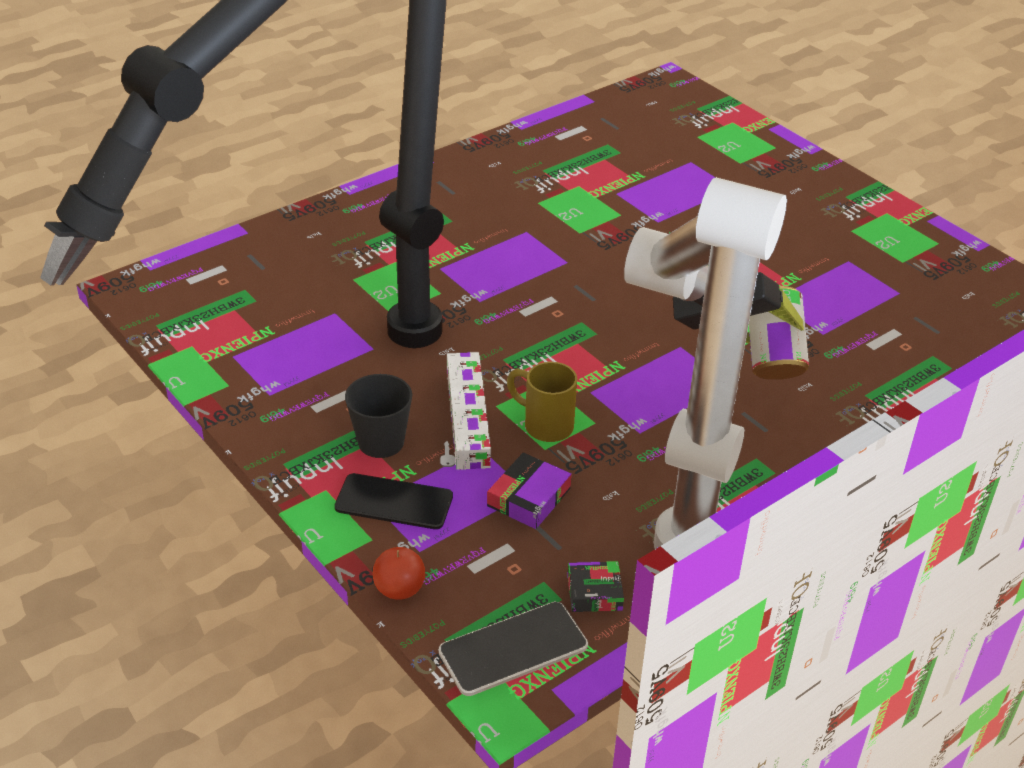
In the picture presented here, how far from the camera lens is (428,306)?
2.001 meters

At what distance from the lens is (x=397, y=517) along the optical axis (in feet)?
5.737

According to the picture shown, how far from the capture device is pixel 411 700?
8.276ft

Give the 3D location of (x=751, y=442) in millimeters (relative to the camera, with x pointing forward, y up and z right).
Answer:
(1880, -79, 324)

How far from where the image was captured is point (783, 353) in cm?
182.4

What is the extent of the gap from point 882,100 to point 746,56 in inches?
18.32

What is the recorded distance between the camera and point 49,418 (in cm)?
307.3

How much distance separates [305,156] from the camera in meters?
3.922

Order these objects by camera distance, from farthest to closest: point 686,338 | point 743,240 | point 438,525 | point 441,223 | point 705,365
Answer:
point 686,338 → point 441,223 → point 438,525 → point 705,365 → point 743,240

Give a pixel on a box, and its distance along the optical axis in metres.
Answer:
(529, 490), 1.762 metres

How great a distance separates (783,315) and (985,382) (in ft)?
1.829

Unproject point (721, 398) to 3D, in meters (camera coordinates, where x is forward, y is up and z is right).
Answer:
(1.540, -0.016, 0.232)

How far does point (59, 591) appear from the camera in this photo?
2.699m

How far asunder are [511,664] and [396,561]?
0.181m

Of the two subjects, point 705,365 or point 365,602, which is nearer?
point 705,365

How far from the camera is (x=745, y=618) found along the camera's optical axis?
119.9 cm

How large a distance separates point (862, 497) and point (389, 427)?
745 mm

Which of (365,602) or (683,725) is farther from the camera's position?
(365,602)

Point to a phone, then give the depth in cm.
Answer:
(512, 648), 159.6 cm
